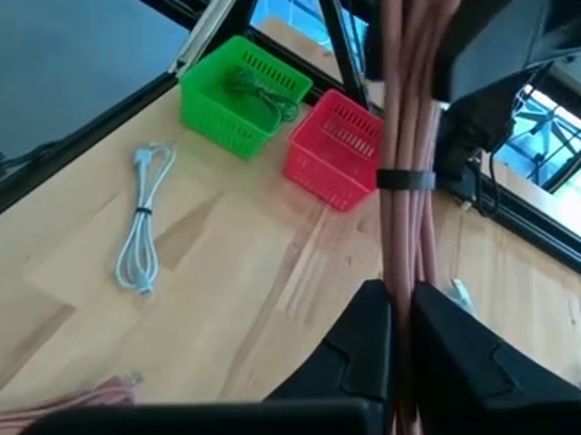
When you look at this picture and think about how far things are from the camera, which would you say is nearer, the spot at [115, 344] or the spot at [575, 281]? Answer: The spot at [115, 344].
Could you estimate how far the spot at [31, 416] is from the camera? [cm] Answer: Approx. 31.7 centimeters.
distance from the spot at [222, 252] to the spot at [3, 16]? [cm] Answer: Approx. 180.1 centimeters.
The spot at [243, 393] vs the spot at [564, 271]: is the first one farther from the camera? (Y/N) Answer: N.
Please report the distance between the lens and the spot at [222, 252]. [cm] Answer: Approx. 46.4 centimeters.
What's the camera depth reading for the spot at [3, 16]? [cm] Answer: Approx. 181.2 centimeters.
